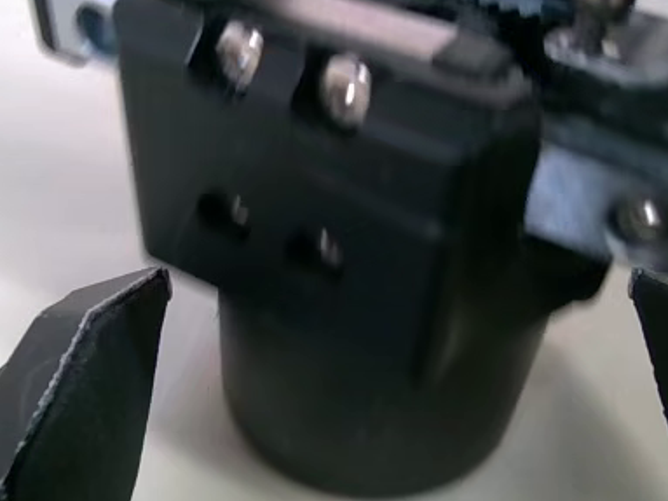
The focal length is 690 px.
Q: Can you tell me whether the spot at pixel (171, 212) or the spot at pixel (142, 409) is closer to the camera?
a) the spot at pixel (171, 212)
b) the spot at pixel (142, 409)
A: a)
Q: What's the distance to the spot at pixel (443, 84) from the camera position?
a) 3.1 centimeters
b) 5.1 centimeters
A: b)
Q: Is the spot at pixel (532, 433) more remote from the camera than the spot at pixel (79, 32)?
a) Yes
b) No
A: a)
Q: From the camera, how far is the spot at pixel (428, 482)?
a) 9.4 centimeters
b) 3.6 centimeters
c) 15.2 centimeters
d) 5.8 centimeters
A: a)
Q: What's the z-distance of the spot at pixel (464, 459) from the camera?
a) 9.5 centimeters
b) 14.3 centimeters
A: a)
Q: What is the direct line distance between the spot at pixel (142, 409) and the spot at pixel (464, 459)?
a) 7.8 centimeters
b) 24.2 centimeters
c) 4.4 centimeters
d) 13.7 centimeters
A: c)
